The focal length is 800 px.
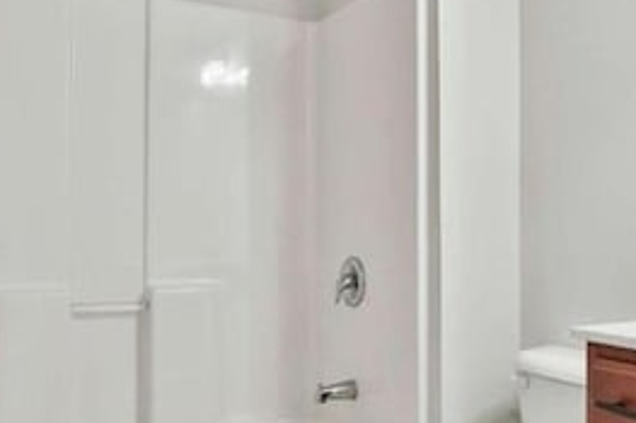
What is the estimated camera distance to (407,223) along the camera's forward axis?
7.91ft

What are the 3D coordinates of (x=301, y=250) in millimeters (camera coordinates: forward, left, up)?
(3022, 50, -147)

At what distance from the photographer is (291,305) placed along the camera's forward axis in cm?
299

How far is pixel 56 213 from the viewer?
2654mm

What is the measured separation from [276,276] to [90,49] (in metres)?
0.98

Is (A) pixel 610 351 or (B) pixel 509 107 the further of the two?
(B) pixel 509 107

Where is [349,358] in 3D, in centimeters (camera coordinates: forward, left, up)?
(271, -12, -50)

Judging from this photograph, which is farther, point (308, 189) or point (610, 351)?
point (308, 189)

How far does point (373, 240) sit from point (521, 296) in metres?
0.51

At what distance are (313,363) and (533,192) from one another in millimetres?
1102

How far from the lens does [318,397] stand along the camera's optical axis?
277 cm

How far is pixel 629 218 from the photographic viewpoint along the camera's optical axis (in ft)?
6.56

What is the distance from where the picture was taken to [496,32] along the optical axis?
7.99ft

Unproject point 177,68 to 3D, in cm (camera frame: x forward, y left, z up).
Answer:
(284, 46, 48)

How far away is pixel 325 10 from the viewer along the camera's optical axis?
308 centimetres

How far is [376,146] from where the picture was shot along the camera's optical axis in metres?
2.63

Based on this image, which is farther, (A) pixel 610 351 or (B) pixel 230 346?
(B) pixel 230 346

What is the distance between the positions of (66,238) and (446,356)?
4.11ft

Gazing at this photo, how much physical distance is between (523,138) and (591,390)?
119cm

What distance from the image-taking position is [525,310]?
241 centimetres

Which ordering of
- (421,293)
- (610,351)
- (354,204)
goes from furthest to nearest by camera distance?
(354,204)
(421,293)
(610,351)

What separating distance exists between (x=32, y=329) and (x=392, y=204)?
45.9 inches

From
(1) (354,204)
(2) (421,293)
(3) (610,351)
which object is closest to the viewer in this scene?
(3) (610,351)
